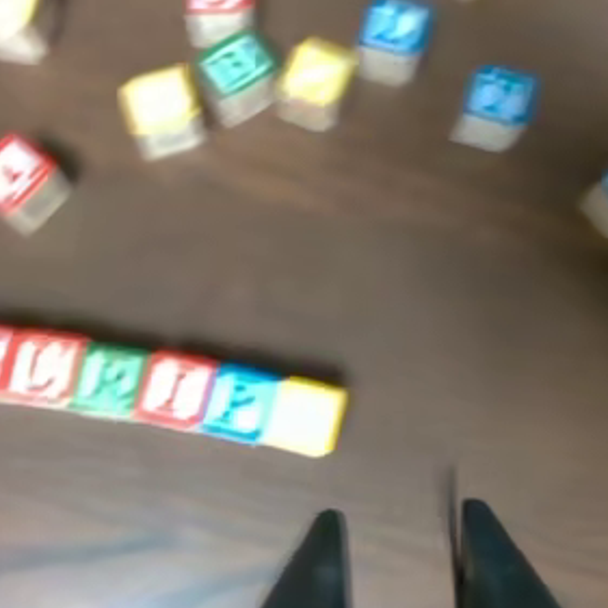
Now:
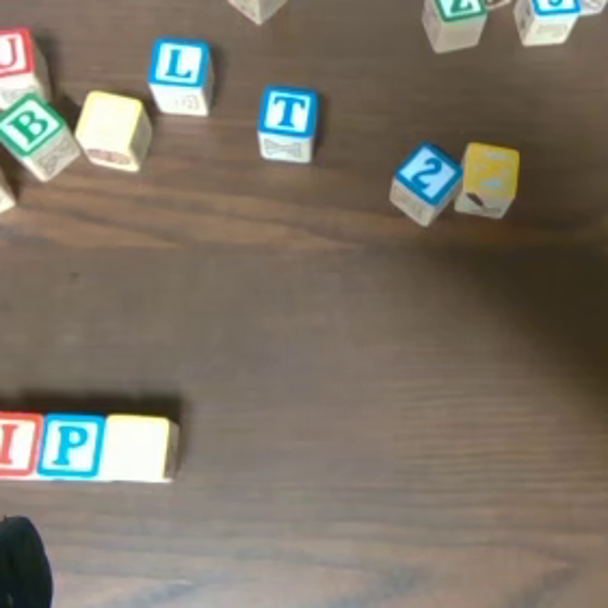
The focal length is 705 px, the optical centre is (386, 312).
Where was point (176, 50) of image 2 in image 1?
[390, 13]
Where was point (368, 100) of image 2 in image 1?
[572, 97]
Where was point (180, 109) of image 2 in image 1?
[381, 75]
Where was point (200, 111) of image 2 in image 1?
[399, 81]
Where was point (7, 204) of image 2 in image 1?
[196, 143]
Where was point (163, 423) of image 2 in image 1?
[337, 396]
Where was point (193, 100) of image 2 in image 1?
[396, 68]
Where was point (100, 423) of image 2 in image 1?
[272, 384]
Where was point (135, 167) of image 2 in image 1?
[328, 127]
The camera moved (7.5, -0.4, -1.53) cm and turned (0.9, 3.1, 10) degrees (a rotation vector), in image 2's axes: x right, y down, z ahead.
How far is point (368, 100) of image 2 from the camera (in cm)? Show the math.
Same point in image 1: (572, 97)
Lens distortion: small
Without the rotation = (572, 97) rotated by (-0.9, -3.1, -10) degrees = (493, 86)
Parallax in x = 493 - 368 = 125 px
Pixels from centre = 493 - 386 = 107 px
Depth = (focal length * move right - pixels from centre * move ahead) / parallax = (705 * 7.5 - 107 * (-1.53)) / 125 = (5287.5 - (-163.71)) / 125 = 5451.21 / 125 = 43.6 cm
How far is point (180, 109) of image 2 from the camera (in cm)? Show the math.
Same point in image 1: (381, 75)
Lens distortion: small
Without the rotation = (381, 75) rotated by (-0.9, -3.1, -10) degrees = (303, 94)
Parallax in x = 303 - 180 = 123 px
Pixels from centre = 303 - 386 = -83 px
Depth = (focal length * move right - pixels from centre * move ahead) / parallax = (705 * 7.5 - (-83) * (-1.53)) / 123 = (5287.5 - 126.99) / 123 = 5160.51 / 123 = 42.0 cm
